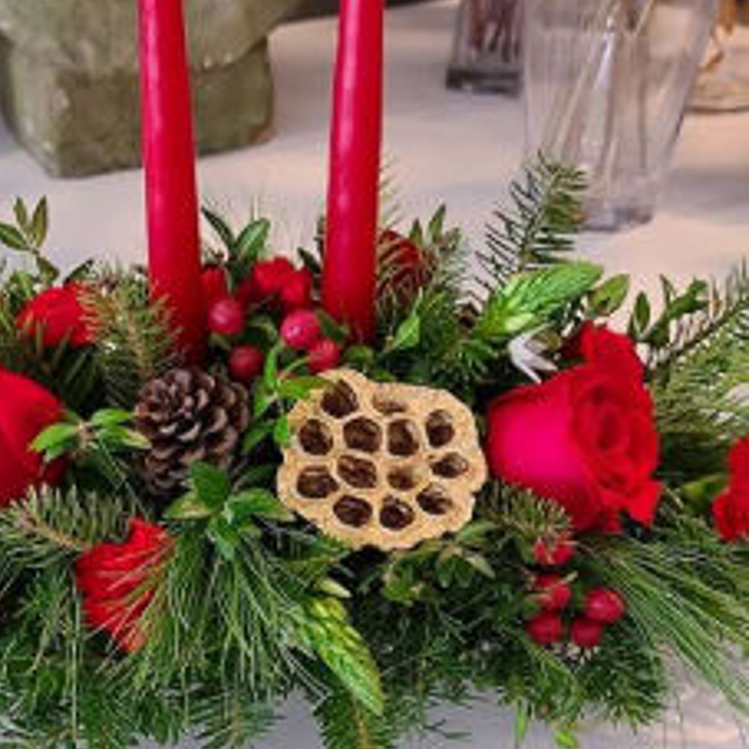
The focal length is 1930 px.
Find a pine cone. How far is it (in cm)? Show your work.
Pixel: (189, 423)
Endpoints: (150, 486), (222, 374)
Span in the image = √((222 − 150)² + (486 − 374)²) = 133 px
True span ≈ 5.1 cm
Depth = focal length × true span ÷ span in the image = 1930 × 5.1 ÷ 133 = 74.0 cm
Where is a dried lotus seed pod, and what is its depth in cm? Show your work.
Pixel: (381, 463)
Endpoints: (285, 450), (486, 473)
Span in the image = √((486 − 285)² + (473 − 450)²) = 202 px
True span ≈ 7.5 cm
Depth = focal length × true span ÷ span in the image = 1930 × 7.5 ÷ 202 = 71.7 cm
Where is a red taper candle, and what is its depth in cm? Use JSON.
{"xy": [166, 110], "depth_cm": 70.0}
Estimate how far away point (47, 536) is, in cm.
70.2
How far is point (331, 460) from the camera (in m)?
0.714
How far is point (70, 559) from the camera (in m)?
0.722
